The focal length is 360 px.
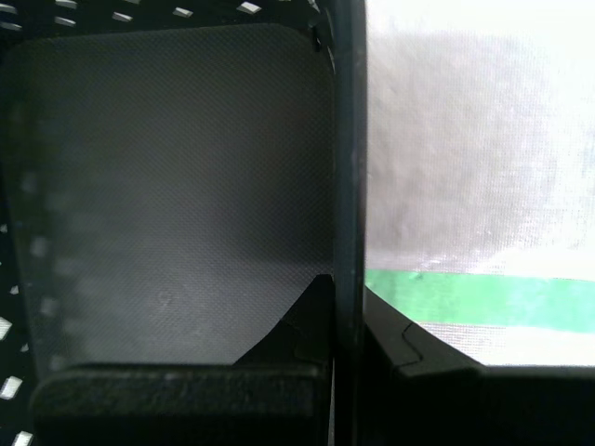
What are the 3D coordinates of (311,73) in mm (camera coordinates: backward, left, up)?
(-125, -3, 53)

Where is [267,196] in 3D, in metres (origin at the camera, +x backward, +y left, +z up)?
(-0.134, 0.014, 0.011)

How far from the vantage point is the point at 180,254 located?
14.3 centimetres

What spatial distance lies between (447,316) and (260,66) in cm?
11.5

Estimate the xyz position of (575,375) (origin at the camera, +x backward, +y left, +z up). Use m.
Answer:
(-0.034, -0.026, -0.014)

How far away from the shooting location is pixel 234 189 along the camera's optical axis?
0.446 ft

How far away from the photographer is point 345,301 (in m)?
0.074

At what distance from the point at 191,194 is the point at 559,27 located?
14.2cm

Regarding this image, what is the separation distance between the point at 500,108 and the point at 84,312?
0.186 meters

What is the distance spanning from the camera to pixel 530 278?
129 mm

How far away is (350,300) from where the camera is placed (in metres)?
0.073

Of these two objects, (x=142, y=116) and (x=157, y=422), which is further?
(x=142, y=116)

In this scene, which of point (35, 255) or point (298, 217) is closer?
point (298, 217)

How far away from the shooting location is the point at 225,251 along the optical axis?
14.0cm

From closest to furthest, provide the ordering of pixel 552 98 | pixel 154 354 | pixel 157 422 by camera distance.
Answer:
1. pixel 157 422
2. pixel 552 98
3. pixel 154 354

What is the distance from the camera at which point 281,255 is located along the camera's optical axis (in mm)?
137

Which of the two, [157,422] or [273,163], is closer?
[157,422]

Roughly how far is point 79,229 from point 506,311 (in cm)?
17.3

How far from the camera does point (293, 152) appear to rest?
0.130 meters

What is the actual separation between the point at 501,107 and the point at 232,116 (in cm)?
9.6

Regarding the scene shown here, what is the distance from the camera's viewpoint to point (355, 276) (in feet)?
0.234

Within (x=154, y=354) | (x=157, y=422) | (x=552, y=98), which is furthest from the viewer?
(x=154, y=354)

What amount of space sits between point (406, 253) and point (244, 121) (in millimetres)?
77
